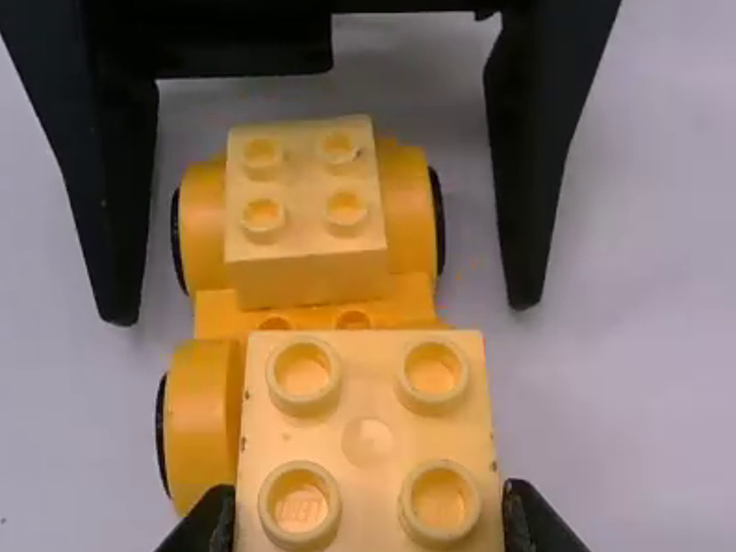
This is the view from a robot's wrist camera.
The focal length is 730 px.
The camera sees the point at (507, 534) at a depth of 9 centimetres.
The direct distance between the point at (249, 67) and the point at (245, 189) works out to 7 centimetres.
The offset in depth of the point at (139, 115) relative to the point at (245, 189) is 3 centimetres.
The camera is separated from the point at (677, 471) by 16 centimetres.
The point at (445, 28) has a depth from the camera of 24 centimetres.
The range from the camera to the point at (249, 67) is 20 centimetres.
